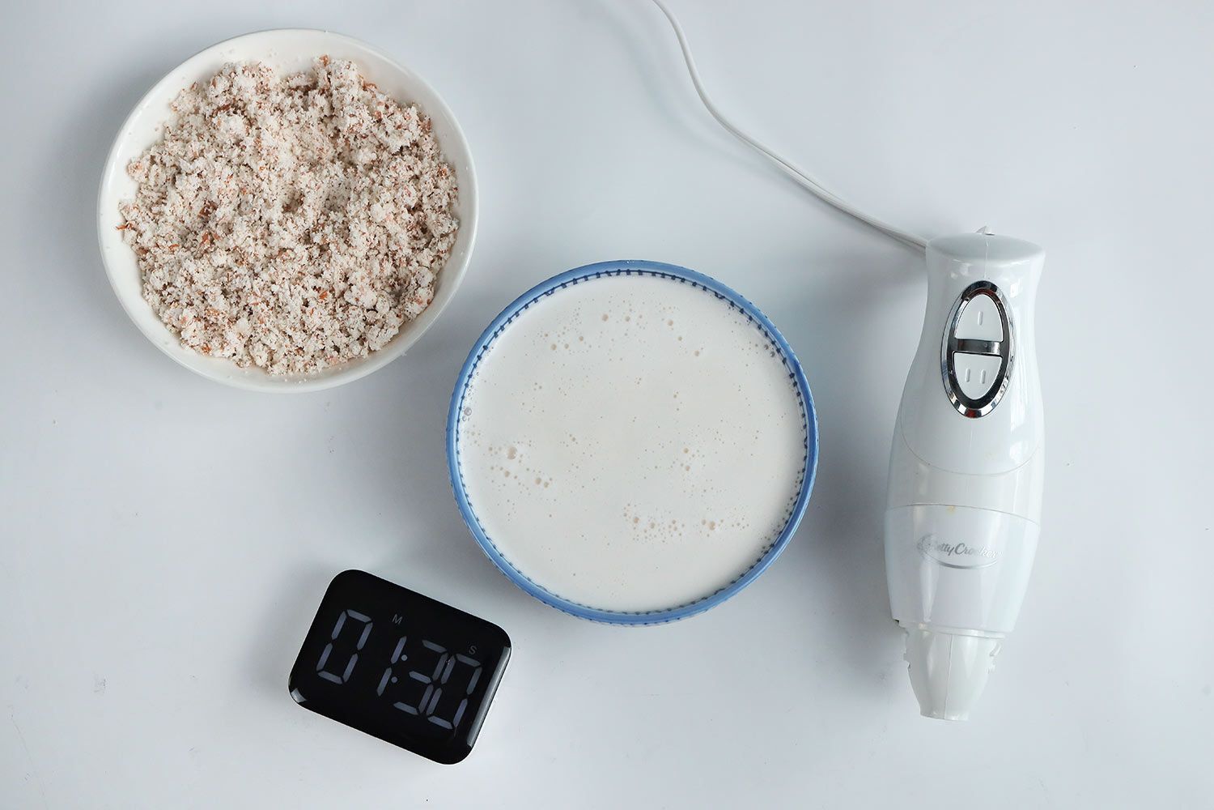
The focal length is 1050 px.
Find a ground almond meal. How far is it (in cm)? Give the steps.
Pixel: (291, 216)
Edge pixels: (131, 245), (456, 187)
Size in the image = sqrt((456 - 131)^2 + (245 - 187)^2) = 330 px
True size ≈ 14.5 cm
Depth = focal length * true size / size in the image = 1050 * 14.5 / 330 = 46.1 cm
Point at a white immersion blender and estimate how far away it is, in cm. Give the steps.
Pixel: (965, 470)
Edge pixels: (944, 718), (983, 230)
Size in the image = sqrt((983 - 944)^2 + (718 - 230)^2) = 490 px
True size ≈ 20.2 cm
Depth = focal length * true size / size in the image = 1050 * 20.2 / 490 = 43.3 cm
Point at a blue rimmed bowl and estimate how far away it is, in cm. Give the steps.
Pixel: (629, 271)
Edge pixels: (553, 606), (702, 274)
Size in the image = sqrt((702 - 553)^2 + (606 - 274)^2) = 364 px
True size ≈ 15.3 cm
Depth = focal length * true size / size in the image = 1050 * 15.3 / 364 = 44.1 cm
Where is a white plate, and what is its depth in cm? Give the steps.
Pixel: (283, 61)
Edge pixels: (108, 269), (454, 119)
Size in the image = sqrt((454 - 108)^2 + (269 - 119)^2) = 377 px
True size ≈ 16.5 cm
Depth = focal length * true size / size in the image = 1050 * 16.5 / 377 = 46.0 cm
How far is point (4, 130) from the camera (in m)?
0.495
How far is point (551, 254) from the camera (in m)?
0.487
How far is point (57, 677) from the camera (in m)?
0.490
